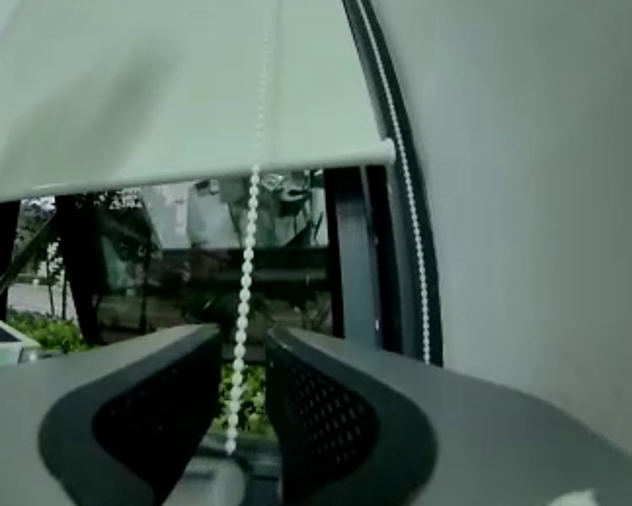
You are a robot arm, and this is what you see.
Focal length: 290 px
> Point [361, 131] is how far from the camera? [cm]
roughly 27.2 centimetres
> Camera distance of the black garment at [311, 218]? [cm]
I don't see a black garment.
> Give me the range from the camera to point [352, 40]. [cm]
roughly 28.3 centimetres
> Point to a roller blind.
[151, 30]
